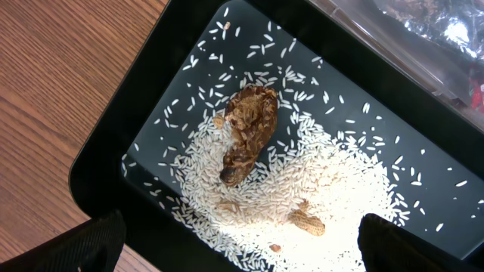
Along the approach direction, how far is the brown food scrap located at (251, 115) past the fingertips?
7.4 centimeters
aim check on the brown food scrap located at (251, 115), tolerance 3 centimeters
yes
